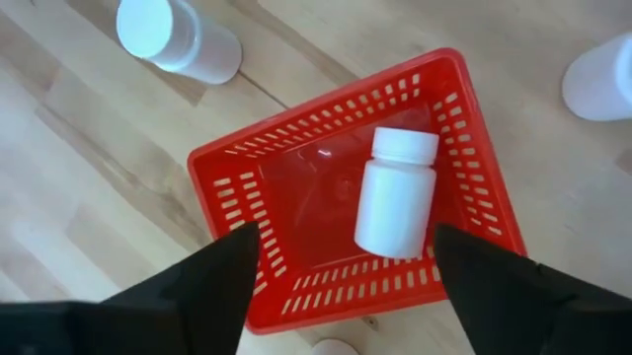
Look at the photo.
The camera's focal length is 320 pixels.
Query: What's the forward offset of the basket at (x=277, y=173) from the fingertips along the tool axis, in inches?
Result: 4.7in
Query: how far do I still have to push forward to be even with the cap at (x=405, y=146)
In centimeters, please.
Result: 6.6cm
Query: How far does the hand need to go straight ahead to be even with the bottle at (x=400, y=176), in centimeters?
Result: 6.2cm
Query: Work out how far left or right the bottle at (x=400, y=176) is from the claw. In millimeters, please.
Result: right: 32mm
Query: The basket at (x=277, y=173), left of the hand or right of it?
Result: left
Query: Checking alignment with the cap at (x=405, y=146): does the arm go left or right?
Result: right
